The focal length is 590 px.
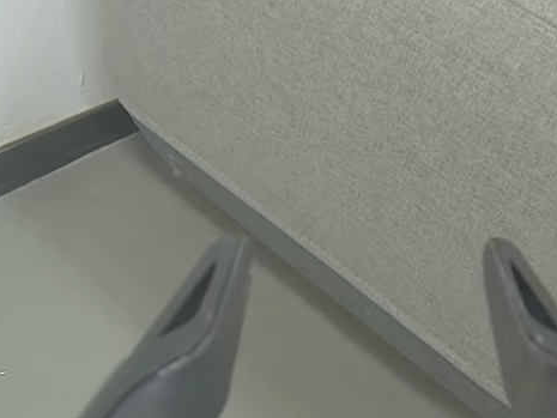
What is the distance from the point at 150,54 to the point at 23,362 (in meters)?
0.25

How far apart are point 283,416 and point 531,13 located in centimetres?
34.1

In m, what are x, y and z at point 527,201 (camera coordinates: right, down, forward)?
(0.130, -0.004, 0.291)

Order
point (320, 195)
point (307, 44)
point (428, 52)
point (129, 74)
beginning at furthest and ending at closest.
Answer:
point (129, 74)
point (320, 195)
point (307, 44)
point (428, 52)

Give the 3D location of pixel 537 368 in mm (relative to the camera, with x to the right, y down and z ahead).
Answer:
(44, 27, 93)

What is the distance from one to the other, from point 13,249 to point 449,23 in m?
0.42

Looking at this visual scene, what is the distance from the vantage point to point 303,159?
1.274 feet

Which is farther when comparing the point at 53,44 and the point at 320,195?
the point at 53,44

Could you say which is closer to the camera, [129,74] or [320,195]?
[320,195]

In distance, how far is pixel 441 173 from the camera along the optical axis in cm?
31.9

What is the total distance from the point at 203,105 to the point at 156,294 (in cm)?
18.1

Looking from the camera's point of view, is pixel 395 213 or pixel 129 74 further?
pixel 129 74

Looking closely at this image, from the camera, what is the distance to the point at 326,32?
33.6 centimetres

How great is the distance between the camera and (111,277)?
53.2 centimetres

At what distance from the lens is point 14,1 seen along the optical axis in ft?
1.60

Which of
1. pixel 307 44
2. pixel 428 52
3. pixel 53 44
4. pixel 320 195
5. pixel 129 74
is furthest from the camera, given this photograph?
pixel 53 44

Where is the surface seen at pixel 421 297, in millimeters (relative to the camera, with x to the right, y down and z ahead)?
(93, 58, 372)

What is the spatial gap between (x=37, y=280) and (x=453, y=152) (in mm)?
375

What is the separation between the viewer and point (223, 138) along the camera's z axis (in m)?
0.43

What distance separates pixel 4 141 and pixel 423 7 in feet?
1.34

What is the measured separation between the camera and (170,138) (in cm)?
48.2

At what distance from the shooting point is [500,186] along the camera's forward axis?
0.30 meters

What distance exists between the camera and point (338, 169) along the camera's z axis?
0.37m
